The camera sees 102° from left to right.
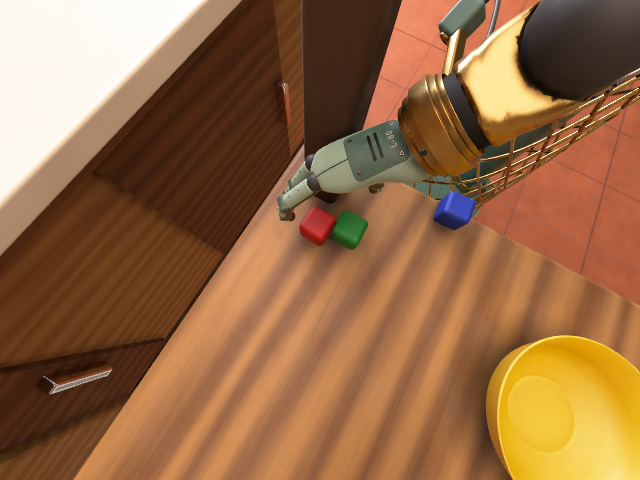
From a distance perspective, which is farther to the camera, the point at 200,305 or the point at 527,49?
the point at 200,305

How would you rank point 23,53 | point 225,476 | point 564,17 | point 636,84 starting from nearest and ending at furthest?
point 564,17
point 225,476
point 23,53
point 636,84

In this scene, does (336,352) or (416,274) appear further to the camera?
(416,274)

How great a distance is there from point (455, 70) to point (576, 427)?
14.75 inches

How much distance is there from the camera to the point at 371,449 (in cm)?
26.4

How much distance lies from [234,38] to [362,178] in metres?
0.541

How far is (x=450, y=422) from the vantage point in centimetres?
27.4

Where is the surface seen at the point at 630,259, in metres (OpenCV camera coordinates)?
(1.477, 0.093, 1.223)

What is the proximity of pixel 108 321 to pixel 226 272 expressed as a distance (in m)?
0.564

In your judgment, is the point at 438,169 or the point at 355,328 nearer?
the point at 438,169

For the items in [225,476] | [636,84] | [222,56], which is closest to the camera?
[225,476]

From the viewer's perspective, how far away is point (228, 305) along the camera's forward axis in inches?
11.61

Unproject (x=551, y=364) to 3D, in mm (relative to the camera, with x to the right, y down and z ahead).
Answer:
(254, 136, 282)

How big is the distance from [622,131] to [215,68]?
6.896ft

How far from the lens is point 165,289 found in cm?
80.8

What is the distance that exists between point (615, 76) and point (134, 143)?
1.858 ft

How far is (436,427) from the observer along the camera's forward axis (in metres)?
0.272

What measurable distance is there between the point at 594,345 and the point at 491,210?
1182 millimetres

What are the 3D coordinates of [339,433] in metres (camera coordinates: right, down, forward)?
(0.020, 0.201, 0.267)

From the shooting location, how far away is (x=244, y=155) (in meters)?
0.792

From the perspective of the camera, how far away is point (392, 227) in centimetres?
32.9

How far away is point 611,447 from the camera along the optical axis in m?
0.258

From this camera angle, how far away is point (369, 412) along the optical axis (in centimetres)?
27.3
